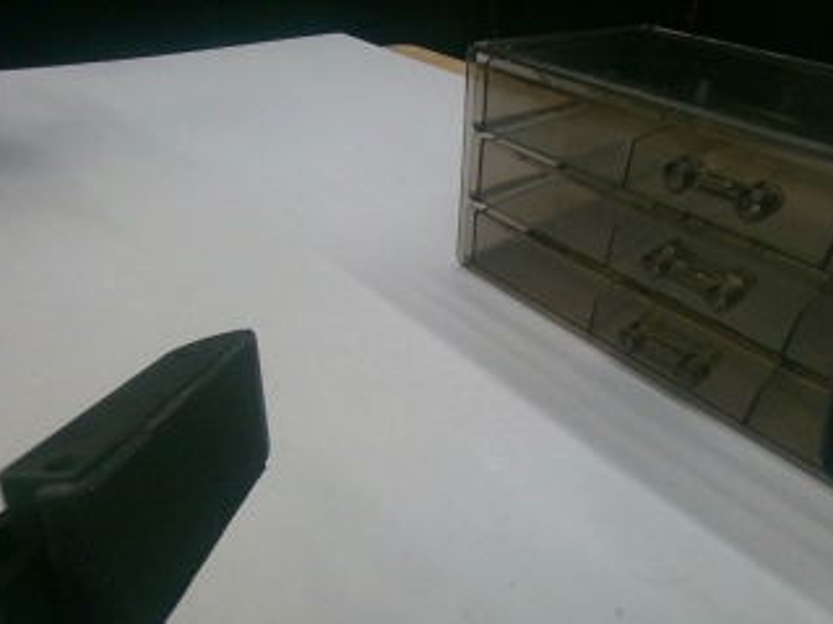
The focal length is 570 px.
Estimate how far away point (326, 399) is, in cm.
20.7
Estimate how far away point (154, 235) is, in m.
0.288
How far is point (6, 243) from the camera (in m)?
0.273
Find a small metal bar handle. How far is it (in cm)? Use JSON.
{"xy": [756, 198], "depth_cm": 16.6}
